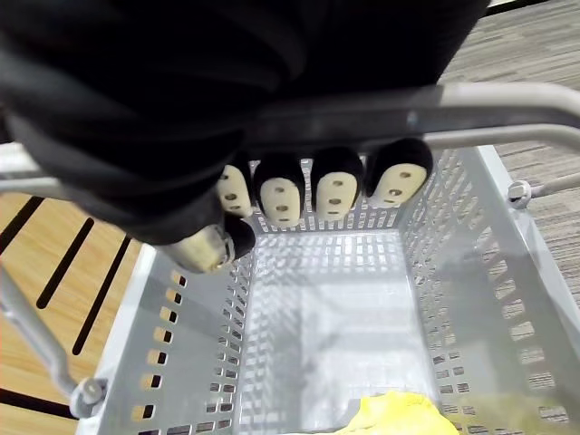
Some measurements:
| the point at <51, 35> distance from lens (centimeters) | 3.7 |
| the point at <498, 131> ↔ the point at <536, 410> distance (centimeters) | 15.1 |
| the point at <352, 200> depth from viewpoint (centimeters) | 8.9 |
